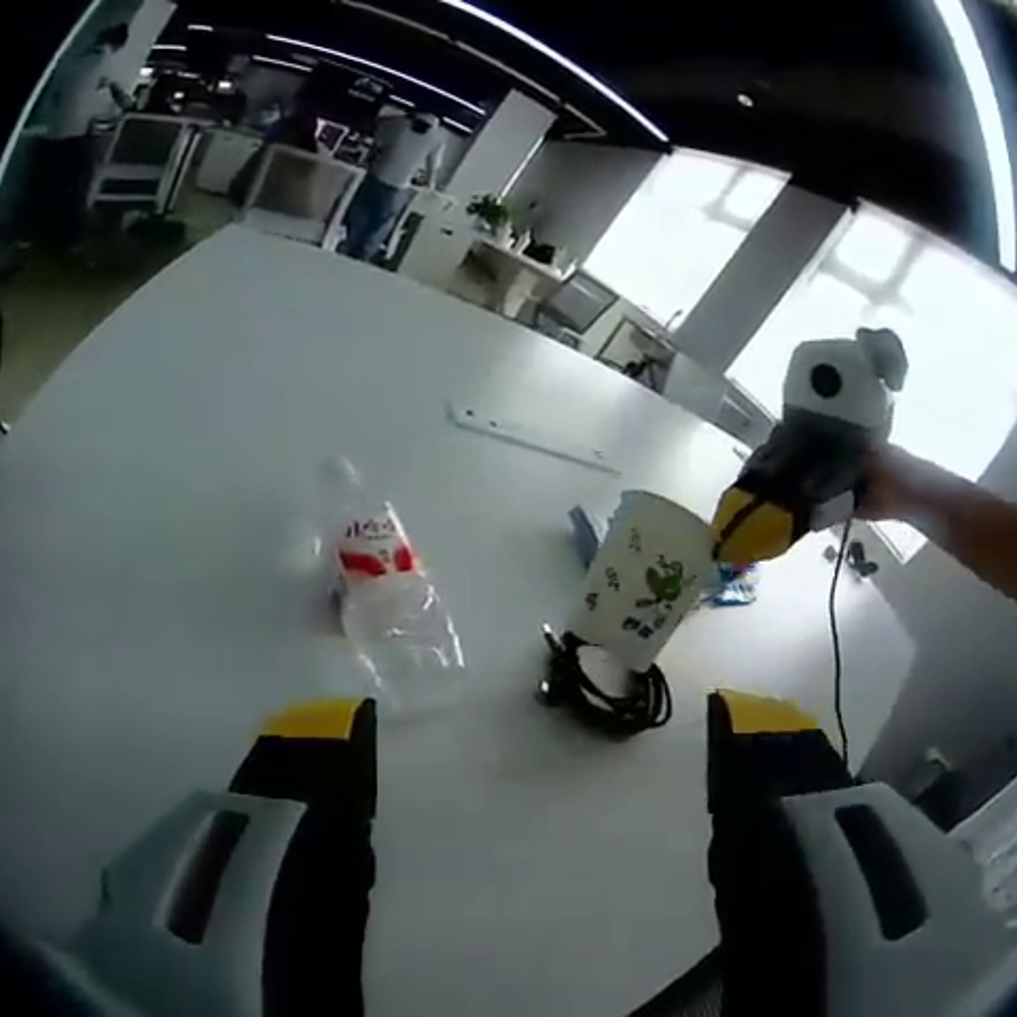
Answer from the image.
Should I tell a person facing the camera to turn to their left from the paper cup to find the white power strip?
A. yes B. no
B.
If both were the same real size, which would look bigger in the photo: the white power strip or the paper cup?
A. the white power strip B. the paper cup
B.
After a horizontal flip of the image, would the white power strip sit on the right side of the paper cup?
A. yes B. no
A.
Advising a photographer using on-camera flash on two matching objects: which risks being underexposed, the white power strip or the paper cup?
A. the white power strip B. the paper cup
A.
